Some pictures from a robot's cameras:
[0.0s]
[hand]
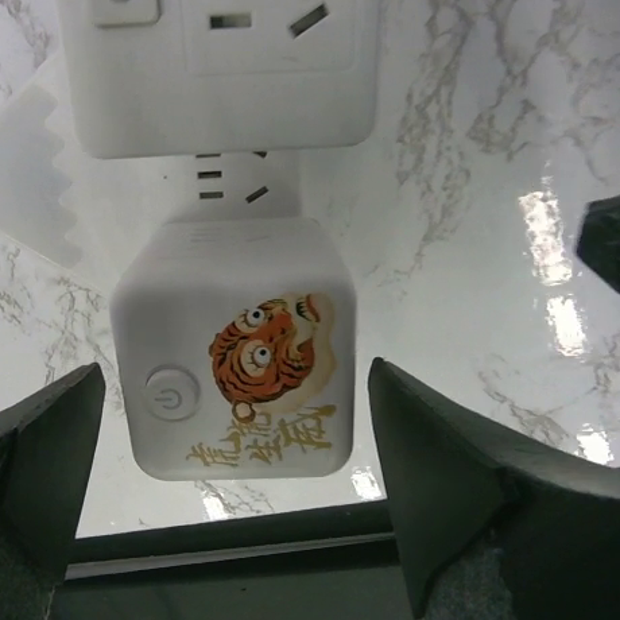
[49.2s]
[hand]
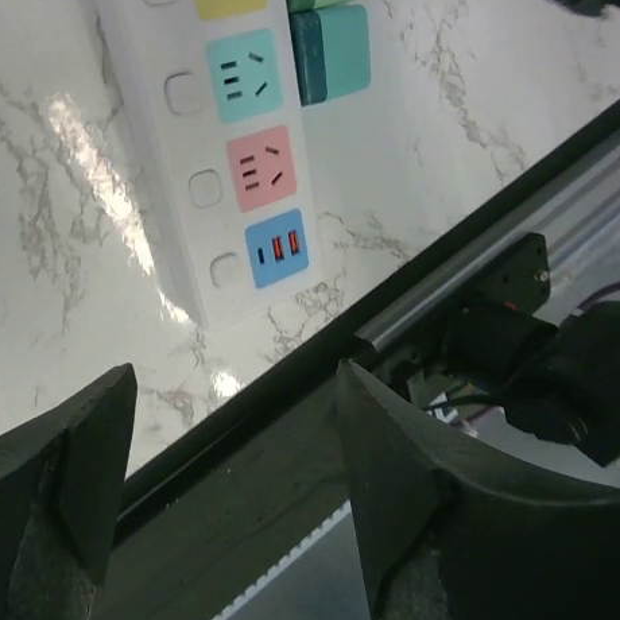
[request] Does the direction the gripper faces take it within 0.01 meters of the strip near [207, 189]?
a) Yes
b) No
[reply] b)
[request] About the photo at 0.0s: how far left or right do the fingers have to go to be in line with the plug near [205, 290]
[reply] Left by 0.006 meters.
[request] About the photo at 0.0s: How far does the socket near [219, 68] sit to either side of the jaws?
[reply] Left by 0.002 meters.
